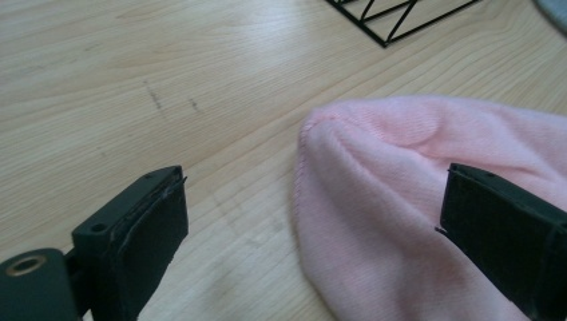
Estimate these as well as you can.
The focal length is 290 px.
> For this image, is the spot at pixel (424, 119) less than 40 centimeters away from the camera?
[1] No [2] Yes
2
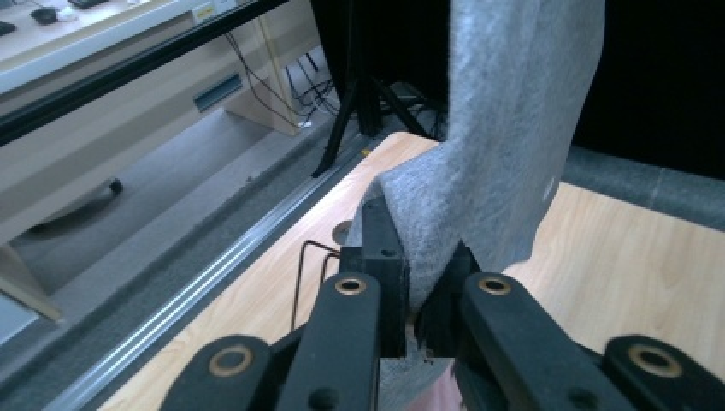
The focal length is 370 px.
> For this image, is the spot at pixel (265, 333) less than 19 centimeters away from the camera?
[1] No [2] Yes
1
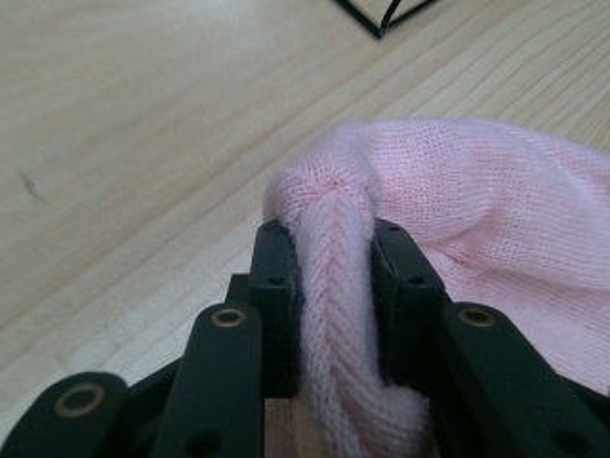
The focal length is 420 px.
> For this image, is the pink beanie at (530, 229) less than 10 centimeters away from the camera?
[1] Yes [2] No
2
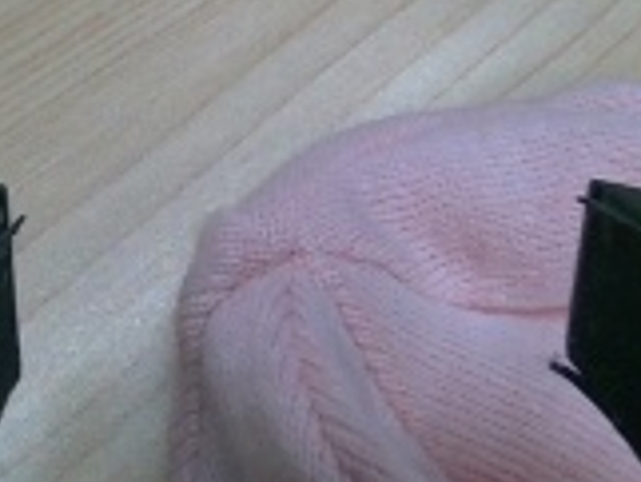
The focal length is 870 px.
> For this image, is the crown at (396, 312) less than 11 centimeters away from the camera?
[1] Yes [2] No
2
